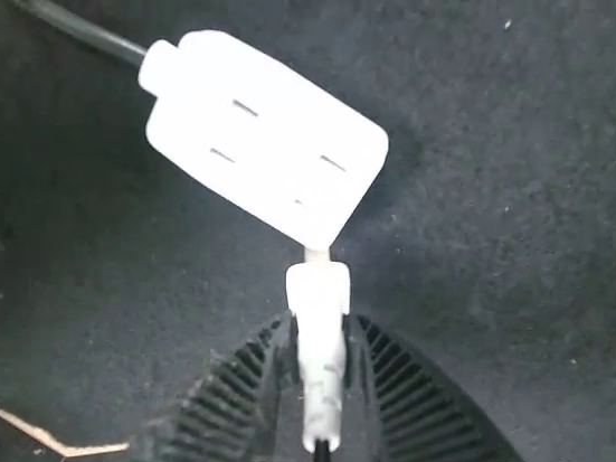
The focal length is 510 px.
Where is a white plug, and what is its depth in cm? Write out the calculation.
Position in the image: (316, 324)
Opposite edges: (318, 258), (318, 439)
Apparent size = 439 - 258 = 181 px
Real size ≈ 4.3 cm
Depth = focal length · real size / apparent size = 510 · 4.3 / 181 = 12.1 cm
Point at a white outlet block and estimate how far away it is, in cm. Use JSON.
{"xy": [264, 152], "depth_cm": 11.4}
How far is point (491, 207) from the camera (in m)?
0.13
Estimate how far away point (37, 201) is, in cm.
13.6
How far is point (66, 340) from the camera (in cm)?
15.7
